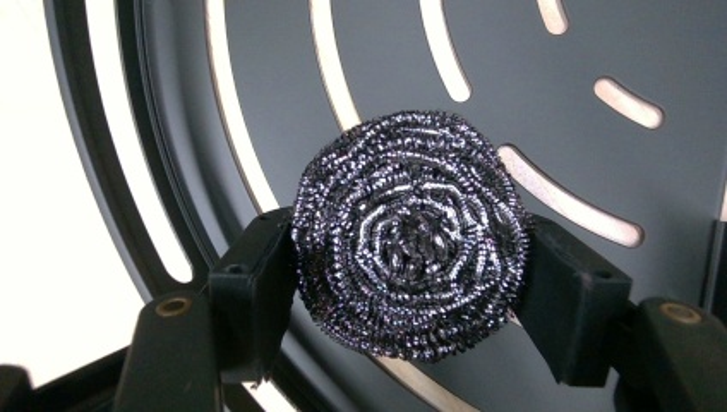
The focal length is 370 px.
(1) How far is the round steel-wool scourer from me, looking through this camera?
Solution: 6.9 centimetres
(2) Give your best guess for how wide the round steel-wool scourer is.
Solution: 4.7 centimetres
